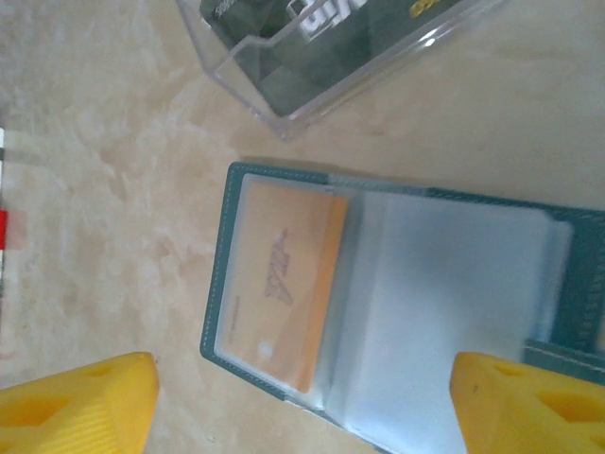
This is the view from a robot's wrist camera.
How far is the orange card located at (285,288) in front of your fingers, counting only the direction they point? 6.9 centimetres.
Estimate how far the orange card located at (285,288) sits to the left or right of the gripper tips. Left by 0.8 centimetres.
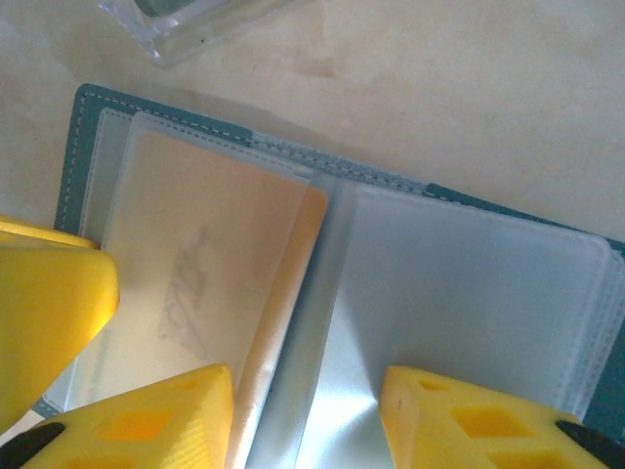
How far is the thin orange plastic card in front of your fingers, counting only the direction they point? 1.0 centimetres.
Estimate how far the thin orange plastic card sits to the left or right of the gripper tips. Left by 0.4 centimetres.
